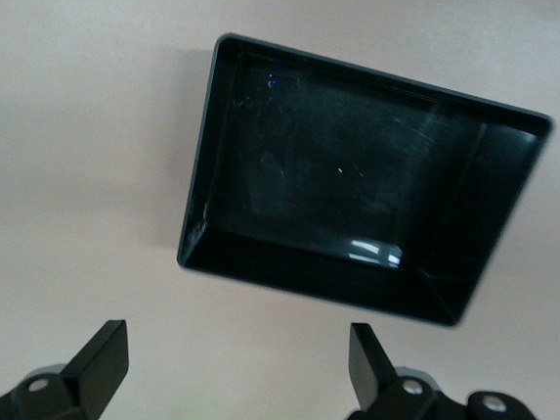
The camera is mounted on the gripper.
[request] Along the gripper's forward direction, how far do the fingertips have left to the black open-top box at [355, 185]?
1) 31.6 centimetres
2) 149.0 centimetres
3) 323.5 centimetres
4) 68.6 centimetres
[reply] 1
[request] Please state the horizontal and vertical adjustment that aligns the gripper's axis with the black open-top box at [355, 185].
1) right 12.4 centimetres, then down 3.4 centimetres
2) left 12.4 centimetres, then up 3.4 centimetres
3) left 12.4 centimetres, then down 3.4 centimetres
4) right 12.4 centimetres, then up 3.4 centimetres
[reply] 4
